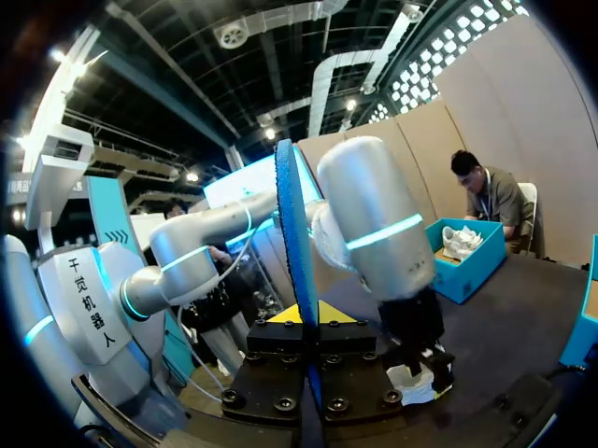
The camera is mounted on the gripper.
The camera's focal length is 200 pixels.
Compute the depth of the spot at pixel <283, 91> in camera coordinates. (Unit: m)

4.01

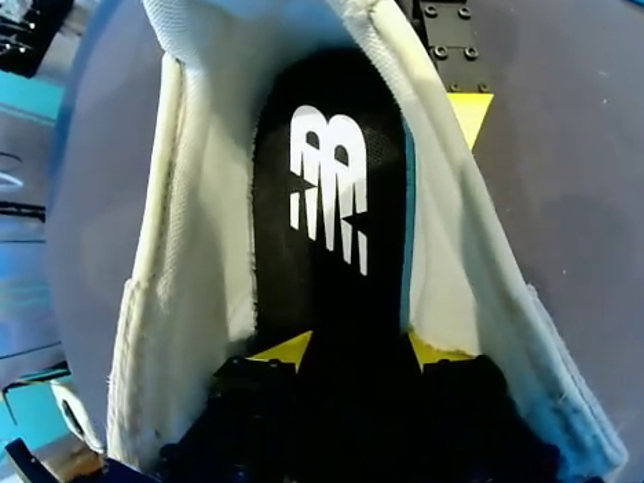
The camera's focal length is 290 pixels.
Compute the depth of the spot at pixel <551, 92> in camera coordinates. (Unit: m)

0.10

